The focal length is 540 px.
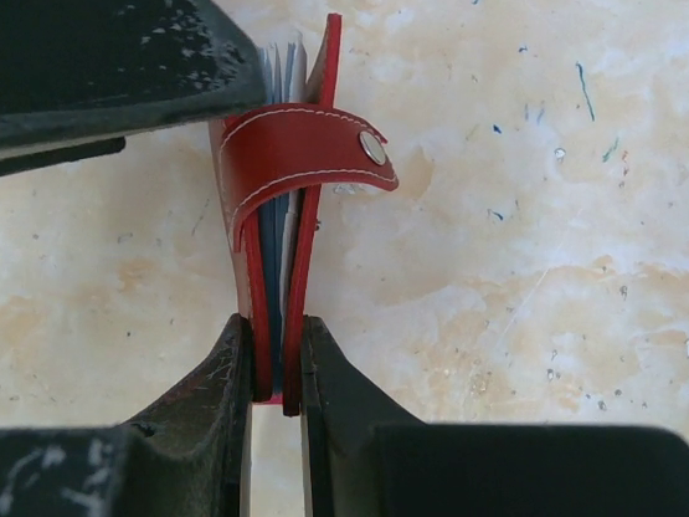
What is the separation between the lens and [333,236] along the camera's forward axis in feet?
0.671

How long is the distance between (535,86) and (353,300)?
4.40 inches

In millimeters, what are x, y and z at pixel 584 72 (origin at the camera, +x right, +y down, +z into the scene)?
(95, -74, 220)

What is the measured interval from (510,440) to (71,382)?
195mm

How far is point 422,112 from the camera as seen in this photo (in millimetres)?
214

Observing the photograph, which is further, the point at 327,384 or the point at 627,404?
the point at 627,404

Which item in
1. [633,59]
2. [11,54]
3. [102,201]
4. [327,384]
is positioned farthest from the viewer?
[633,59]

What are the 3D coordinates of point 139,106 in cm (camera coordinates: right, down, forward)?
(-3.2, -2.3, 8.0)

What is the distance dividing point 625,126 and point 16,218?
24.0 cm

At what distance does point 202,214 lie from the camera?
0.203 metres

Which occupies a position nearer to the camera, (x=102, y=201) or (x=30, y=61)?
(x=30, y=61)

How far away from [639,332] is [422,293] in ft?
0.266

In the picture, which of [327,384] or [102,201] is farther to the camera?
[102,201]

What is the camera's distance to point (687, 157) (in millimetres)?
218

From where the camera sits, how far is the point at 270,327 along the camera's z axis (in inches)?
4.86

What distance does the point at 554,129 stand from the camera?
0.216 meters

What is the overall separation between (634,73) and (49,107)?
0.223 meters

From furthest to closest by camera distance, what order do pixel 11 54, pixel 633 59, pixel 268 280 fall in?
1. pixel 633 59
2. pixel 268 280
3. pixel 11 54

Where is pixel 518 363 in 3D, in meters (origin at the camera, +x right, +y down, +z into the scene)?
(0.063, 0.038, 0.203)

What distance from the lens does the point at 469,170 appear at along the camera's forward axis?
0.212 metres

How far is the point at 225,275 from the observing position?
0.200m

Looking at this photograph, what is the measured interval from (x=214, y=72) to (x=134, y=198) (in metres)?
0.125

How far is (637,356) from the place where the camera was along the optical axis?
0.675 ft
